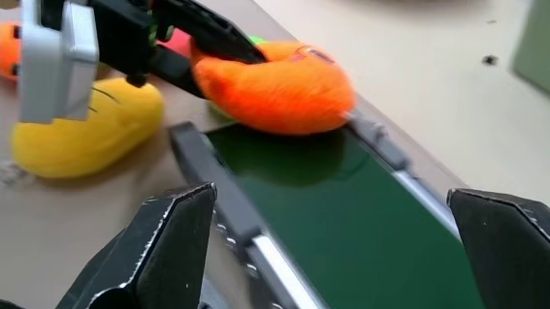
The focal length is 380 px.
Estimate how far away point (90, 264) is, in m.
0.061
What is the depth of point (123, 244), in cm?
6.4
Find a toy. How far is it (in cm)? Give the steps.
Location: (126, 113)
Edge pixels: (22, 166), (159, 94)
Apparent size = sqrt((159 - 22)^2 + (166 - 94)^2) = 155 px
Actual size: about 10.2 cm
Depth = focal length * actual size / apparent size = 380 * 10.2 / 155 = 25.0 cm
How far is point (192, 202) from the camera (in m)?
0.083
